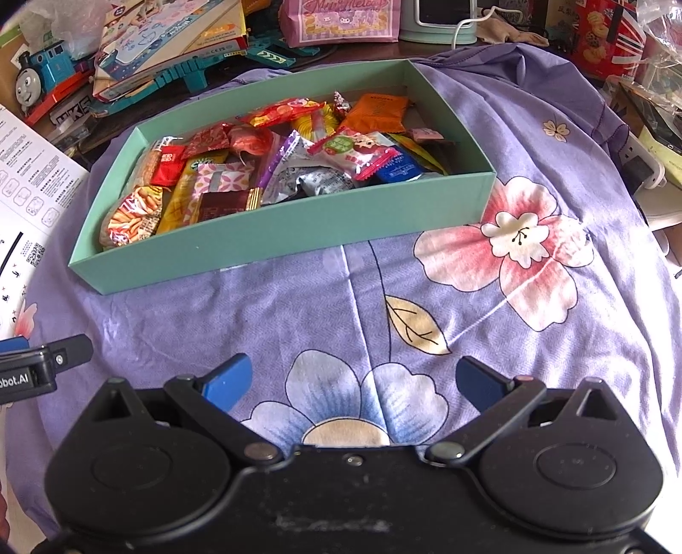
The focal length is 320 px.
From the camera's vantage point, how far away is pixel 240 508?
40 mm

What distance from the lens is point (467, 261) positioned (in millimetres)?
237

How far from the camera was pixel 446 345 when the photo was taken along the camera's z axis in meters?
0.205

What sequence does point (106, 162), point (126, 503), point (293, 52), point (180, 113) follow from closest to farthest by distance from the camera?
point (126, 503) < point (180, 113) < point (106, 162) < point (293, 52)

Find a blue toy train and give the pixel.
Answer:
(43, 76)

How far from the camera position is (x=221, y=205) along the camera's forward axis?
0.247m

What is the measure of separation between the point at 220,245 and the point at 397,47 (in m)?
0.518

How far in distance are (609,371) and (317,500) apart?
9.55 inches

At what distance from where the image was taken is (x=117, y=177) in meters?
0.291

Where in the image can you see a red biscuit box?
(601, 38)

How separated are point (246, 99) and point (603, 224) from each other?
442mm

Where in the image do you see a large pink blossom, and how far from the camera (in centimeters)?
[511,252], 23.7 centimeters

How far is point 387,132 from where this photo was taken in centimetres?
28.3

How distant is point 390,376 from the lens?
0.200 meters

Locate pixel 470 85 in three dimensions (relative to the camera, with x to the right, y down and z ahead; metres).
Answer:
(0.175, -0.291, 0.382)

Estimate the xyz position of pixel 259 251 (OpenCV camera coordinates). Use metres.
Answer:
(-0.074, -0.024, 0.246)

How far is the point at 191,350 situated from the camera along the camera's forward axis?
220mm

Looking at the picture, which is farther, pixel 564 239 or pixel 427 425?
pixel 564 239

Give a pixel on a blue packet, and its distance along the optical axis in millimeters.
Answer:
(398, 166), 242 millimeters

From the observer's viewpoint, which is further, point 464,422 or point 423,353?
point 423,353

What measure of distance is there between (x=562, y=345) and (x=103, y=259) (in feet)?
1.233
